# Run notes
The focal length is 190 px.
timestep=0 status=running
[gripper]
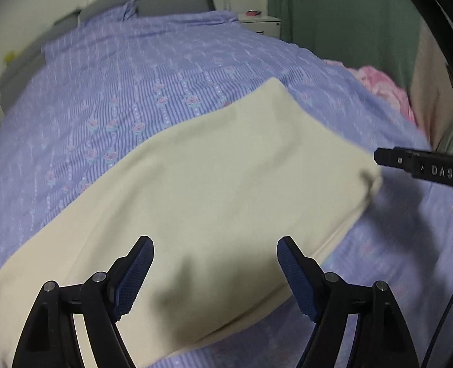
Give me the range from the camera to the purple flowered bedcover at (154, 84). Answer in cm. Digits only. 37.6
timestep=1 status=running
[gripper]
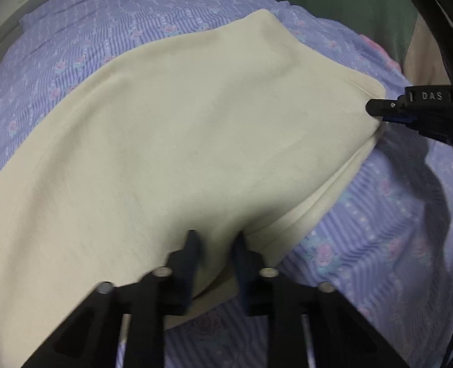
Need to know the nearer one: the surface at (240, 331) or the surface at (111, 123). surface at (240, 331)
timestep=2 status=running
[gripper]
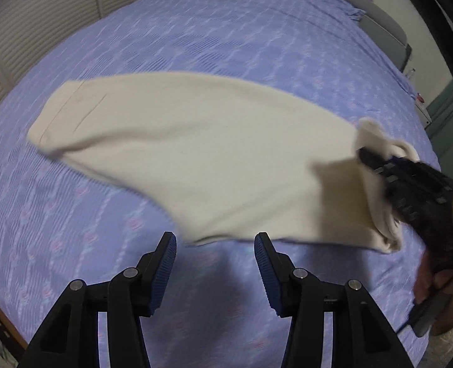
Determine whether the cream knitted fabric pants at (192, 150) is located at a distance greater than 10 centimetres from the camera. yes
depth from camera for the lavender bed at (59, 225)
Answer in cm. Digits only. 17.8
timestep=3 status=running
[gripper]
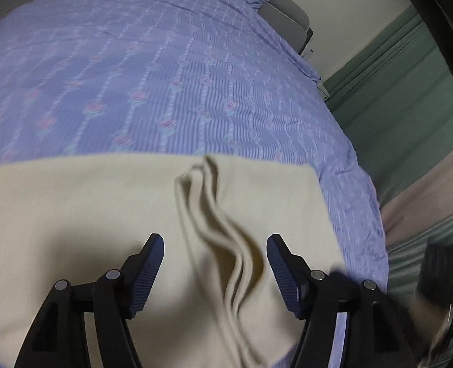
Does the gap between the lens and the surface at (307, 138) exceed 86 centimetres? no
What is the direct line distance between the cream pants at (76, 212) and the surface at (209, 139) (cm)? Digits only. 18.7
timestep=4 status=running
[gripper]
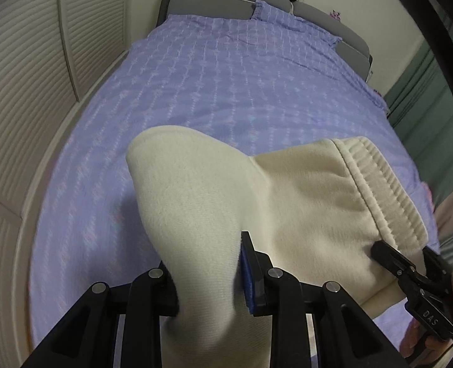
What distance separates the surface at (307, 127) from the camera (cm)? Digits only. 49.3
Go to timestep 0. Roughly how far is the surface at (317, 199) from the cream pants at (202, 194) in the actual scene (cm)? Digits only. 13.9
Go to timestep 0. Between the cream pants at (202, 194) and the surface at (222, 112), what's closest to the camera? cream pants at (202, 194)
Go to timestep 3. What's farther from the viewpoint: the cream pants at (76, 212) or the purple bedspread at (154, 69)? purple bedspread
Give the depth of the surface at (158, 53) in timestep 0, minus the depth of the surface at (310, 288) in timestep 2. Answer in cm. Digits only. 46.5
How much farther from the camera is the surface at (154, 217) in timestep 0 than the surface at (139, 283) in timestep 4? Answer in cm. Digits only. 14.2
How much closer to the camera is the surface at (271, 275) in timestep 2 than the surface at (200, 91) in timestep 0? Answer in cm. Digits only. 25.2
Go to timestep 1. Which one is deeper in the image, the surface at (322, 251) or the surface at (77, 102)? surface at (77, 102)
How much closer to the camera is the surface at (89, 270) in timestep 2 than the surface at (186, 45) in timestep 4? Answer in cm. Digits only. 45.3
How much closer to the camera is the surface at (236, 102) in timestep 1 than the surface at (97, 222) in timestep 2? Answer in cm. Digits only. 4.0
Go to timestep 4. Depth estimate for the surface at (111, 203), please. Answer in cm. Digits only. 26.5
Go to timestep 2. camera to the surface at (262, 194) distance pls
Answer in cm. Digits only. 21.6
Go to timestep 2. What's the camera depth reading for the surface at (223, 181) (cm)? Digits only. 21.0
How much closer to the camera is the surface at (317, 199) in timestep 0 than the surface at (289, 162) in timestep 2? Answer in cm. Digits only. 3.4
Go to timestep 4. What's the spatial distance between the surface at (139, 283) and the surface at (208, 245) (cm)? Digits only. 3.6
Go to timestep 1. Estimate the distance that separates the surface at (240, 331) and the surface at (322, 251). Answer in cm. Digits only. 7.8
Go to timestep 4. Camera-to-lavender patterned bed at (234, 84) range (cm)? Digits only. 50.9
